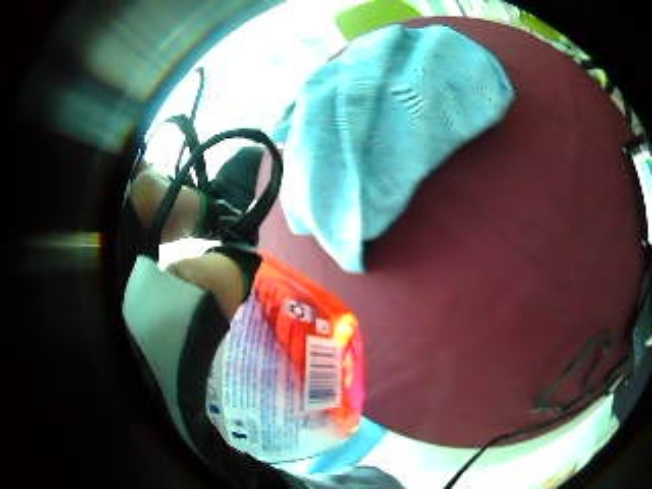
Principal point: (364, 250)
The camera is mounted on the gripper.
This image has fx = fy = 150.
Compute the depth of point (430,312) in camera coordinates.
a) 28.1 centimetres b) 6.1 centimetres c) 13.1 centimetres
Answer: c
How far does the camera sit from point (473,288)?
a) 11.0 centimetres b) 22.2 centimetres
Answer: a
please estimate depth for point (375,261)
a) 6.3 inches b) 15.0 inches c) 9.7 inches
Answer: a
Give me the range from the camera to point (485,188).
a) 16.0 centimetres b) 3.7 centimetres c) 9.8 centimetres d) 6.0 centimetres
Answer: c
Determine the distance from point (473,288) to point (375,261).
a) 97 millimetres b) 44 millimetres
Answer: a
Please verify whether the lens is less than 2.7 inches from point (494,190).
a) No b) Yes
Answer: a
